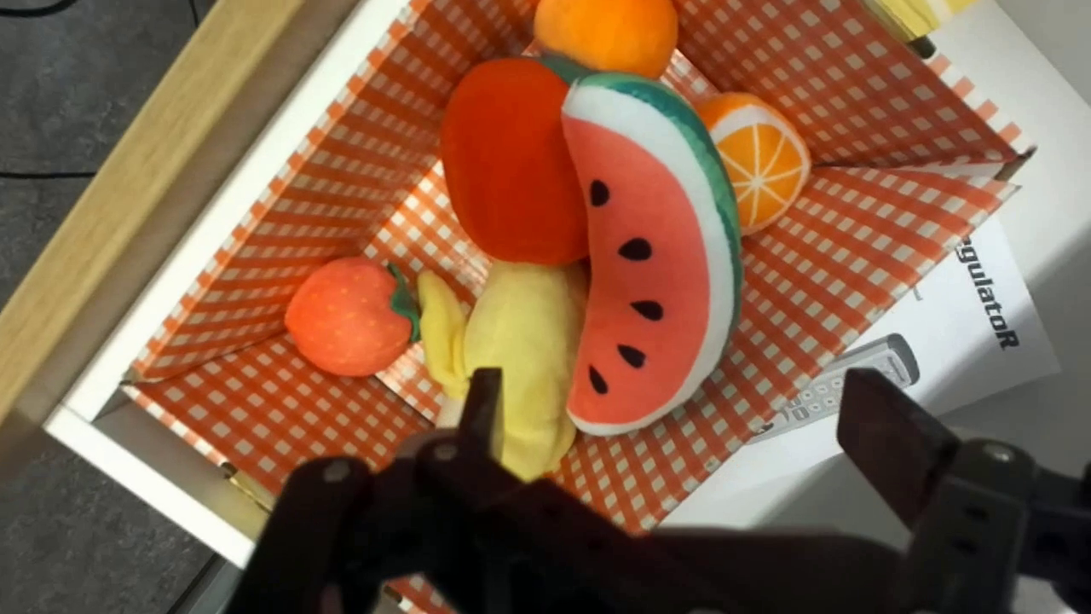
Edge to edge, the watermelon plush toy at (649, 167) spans 5.0 cm.
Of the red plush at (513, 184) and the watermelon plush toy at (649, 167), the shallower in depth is the watermelon plush toy.
